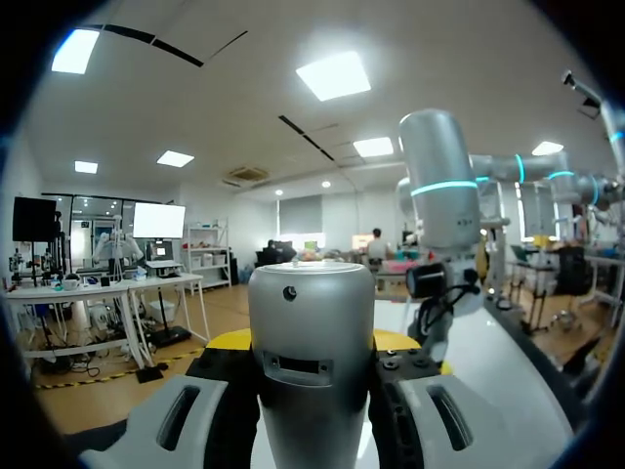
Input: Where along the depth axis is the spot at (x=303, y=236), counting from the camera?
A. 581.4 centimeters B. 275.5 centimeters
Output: A
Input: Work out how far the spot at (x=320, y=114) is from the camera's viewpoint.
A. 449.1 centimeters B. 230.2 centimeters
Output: B
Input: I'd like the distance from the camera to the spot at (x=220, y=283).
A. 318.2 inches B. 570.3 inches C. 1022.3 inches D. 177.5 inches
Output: D
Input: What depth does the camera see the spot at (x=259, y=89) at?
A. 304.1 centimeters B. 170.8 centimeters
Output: B
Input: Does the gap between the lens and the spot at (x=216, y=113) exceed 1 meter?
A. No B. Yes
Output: B
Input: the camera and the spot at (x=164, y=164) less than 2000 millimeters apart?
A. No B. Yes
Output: A
